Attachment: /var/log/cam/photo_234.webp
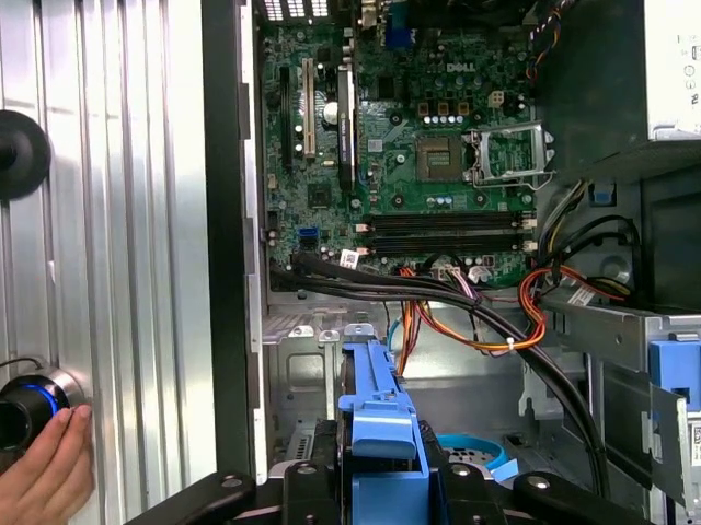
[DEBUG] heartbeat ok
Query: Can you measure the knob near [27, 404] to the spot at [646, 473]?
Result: 0.468 meters
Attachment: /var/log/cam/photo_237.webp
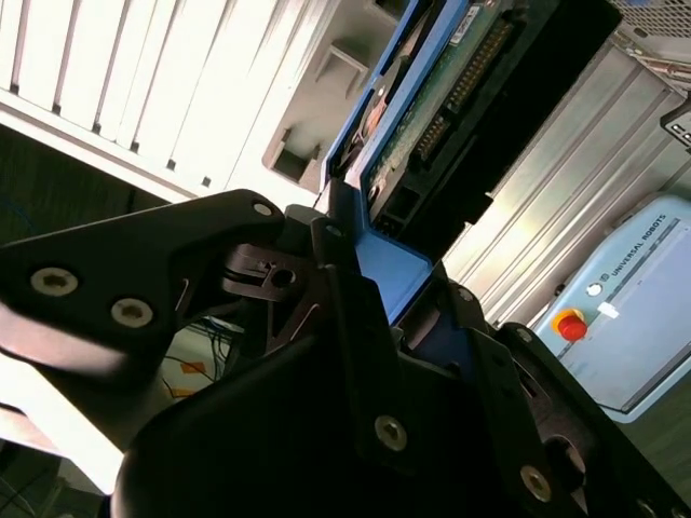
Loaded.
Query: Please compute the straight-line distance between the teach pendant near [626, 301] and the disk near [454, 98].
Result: 0.492 meters
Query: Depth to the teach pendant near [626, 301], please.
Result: 0.494 meters
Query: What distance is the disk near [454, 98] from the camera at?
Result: 0.115 meters
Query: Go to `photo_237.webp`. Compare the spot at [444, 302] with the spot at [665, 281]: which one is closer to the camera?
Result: the spot at [444, 302]
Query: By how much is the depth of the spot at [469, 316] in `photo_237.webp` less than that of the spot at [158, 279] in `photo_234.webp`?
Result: 0.295 meters
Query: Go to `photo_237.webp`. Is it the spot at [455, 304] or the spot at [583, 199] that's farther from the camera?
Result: the spot at [583, 199]
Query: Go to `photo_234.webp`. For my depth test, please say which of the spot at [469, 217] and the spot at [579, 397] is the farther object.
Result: the spot at [469, 217]
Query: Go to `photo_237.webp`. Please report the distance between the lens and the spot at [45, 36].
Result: 0.391 meters
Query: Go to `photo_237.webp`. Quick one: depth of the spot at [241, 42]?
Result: 0.391 meters
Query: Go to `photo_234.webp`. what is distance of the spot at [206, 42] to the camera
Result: 0.236 meters
